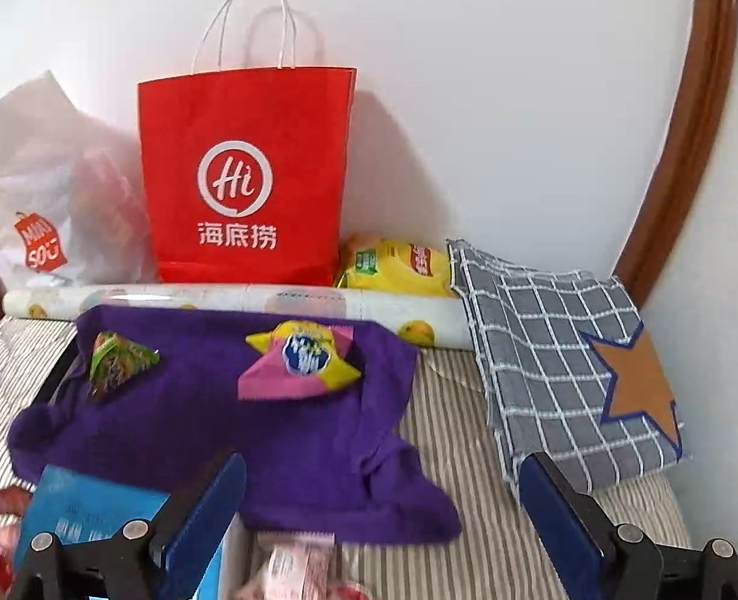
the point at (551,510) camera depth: 7.5 cm
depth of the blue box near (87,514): 14.6 cm
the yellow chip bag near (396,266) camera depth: 45.2 cm
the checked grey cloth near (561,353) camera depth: 36.7 cm
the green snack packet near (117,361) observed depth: 28.3 cm
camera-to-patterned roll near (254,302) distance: 36.9 cm
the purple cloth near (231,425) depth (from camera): 28.6 cm
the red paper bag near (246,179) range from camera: 35.1 cm
